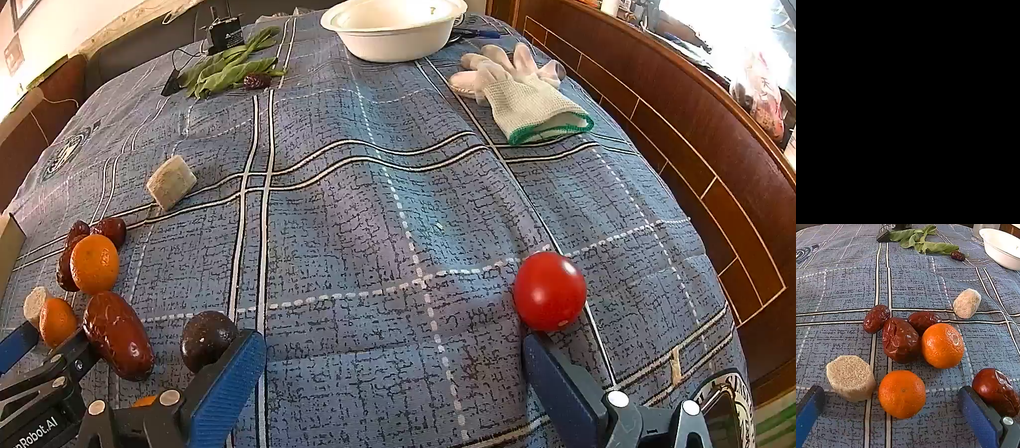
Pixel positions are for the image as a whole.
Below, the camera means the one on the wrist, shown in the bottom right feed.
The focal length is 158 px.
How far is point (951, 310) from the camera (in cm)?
16.7
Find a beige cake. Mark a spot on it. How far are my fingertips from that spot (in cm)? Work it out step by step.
Where the fingertips would meet: pixel (891, 381), depth ≈ 13.1 cm
Beige cake: pixel (851, 378), depth ≈ 9.8 cm
Forward = object depth - fingertip depth = 9.8 - 13.1 = -3.3 cm
Right of the fingertips ≈ -2.6 cm
Down from the fingertips ≈ -1.1 cm
Total distance = √(forward² + right² + down²) = √((-3.3)² + (-2.6)² + (-1.1)²) = 4.3 cm
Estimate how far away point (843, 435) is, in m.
0.09
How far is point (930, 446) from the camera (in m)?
0.09
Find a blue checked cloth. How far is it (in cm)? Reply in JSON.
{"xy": [831, 296], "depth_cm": 18.2}
